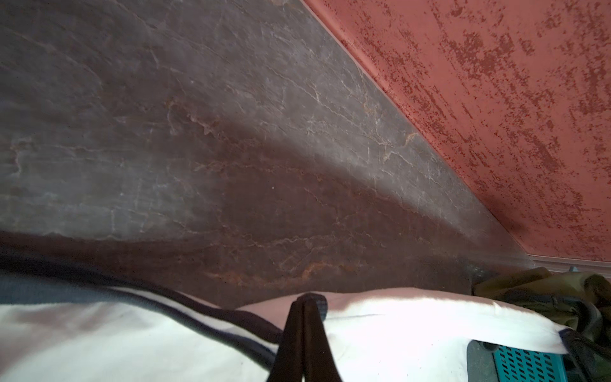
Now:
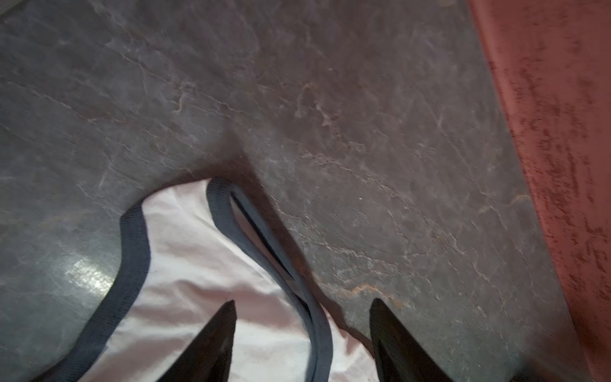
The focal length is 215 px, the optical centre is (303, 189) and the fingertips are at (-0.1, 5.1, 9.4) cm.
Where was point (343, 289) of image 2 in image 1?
[291, 279]
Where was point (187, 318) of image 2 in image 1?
out of view
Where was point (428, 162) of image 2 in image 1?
[322, 134]
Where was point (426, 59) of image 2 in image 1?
[283, 50]
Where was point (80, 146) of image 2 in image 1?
out of view
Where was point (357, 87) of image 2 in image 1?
[227, 90]
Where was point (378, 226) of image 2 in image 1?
[301, 206]
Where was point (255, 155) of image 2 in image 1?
[139, 187]
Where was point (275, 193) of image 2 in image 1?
[178, 216]
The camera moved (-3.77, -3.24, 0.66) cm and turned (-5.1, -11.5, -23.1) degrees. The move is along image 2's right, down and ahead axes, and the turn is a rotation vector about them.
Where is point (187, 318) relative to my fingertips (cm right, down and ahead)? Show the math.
Match in image 1: out of view, so can't triangulate
Estimated depth ≈ 17.0 cm
Right of the camera ≈ -9.2 cm
Down from the camera ≈ 9.6 cm
Offset = (right, down, depth) − fingertips = (-9.2, 9.6, 17.0) − (-0.1, 5.1, 9.4) = (-9.1, 4.5, 7.6) cm
Between the fingers? no
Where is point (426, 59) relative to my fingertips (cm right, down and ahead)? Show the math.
Match in image 1: (283, 50)
Lens distortion: small, but non-square pixels can throw off triangulation
Estimated depth ≈ 21.8 cm
Right of the camera ≈ 12.6 cm
Down from the camera ≈ -12.3 cm
Offset = (right, down, depth) − fingertips = (12.6, -12.3, 21.8) − (-0.1, 5.1, 9.4) = (12.7, -17.4, 12.4) cm
Between the fingers? no
